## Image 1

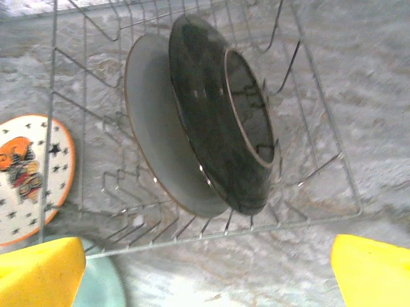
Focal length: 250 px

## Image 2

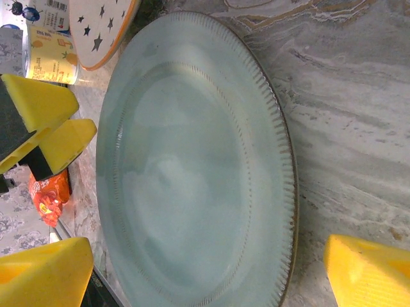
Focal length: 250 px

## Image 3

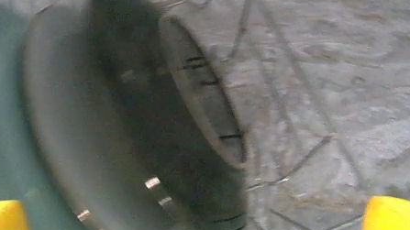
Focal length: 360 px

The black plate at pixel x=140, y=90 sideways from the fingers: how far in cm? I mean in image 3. That's 2.9 cm left.
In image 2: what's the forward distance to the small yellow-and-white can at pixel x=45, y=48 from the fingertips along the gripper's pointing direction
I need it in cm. 30.1 cm more.
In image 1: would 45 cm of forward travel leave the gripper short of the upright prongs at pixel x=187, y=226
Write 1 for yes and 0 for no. 0
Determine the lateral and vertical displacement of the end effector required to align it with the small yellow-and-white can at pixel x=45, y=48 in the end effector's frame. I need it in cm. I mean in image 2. 22.0 cm left and 5.8 cm up in the end effector's frame.
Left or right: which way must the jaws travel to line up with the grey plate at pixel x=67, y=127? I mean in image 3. My answer: left.
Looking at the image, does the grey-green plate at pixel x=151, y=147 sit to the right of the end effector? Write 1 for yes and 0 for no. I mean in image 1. 0
